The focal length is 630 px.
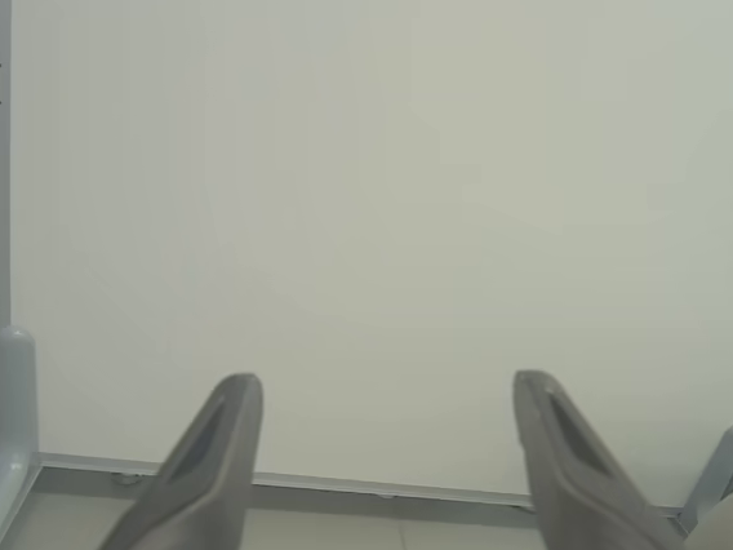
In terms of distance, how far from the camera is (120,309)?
2.264 feet

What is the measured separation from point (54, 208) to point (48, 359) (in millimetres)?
176

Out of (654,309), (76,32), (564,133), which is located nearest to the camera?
(76,32)

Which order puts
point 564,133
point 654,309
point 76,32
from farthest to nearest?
point 654,309, point 564,133, point 76,32

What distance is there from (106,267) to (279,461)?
315 millimetres

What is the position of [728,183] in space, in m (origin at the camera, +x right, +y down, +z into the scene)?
(0.423, -0.107, 0.724)

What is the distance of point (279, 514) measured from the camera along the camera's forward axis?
2.765 feet

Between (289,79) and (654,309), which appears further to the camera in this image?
(654,309)

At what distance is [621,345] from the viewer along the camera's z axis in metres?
0.79

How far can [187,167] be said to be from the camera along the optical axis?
25.26 inches

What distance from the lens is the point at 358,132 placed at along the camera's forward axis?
649mm

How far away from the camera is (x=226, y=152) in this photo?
64.0cm

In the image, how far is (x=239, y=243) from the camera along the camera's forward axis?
2.218 ft

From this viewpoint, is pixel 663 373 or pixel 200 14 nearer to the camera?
pixel 200 14

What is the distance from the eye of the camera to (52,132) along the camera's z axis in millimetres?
615

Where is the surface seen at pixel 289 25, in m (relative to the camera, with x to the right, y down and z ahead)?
(-0.068, -0.226, 0.604)

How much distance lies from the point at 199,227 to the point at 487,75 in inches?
12.89

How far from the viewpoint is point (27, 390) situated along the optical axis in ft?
2.32

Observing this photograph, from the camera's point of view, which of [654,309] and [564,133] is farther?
[654,309]

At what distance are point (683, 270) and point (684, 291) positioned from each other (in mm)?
30

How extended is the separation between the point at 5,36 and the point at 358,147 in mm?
324

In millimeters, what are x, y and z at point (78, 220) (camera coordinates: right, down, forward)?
(-285, -53, 648)

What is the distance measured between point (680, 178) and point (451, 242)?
0.27 m
